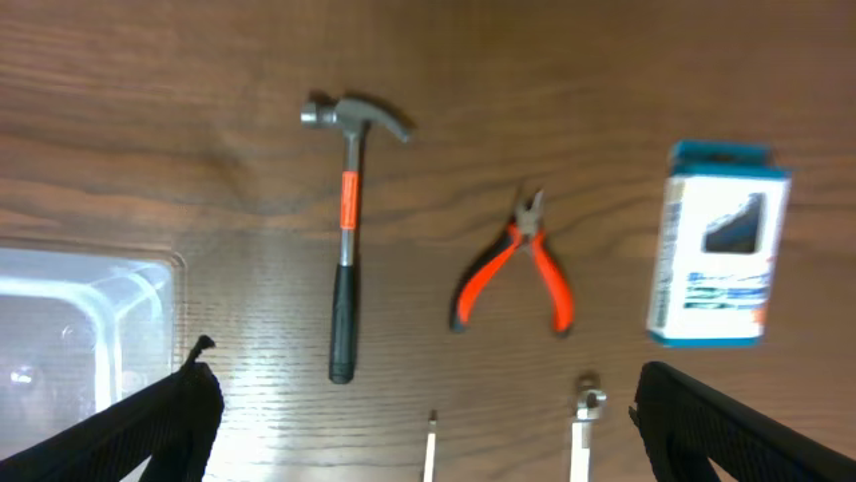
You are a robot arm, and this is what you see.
The pliers at (522, 234) sideways from the fingers: how far?
Right 0.065 m.
Find how much the hammer at (349, 115) is above or below the end effector axis, per the wrist camera.
Up 0.030 m.
Tell me the sideways offset of the hammer at (349, 115) relative to the end effector.
Left 0.046 m.
What depth would a depth sensor at the camera report for the pliers at (522, 234)?
0.292 m.
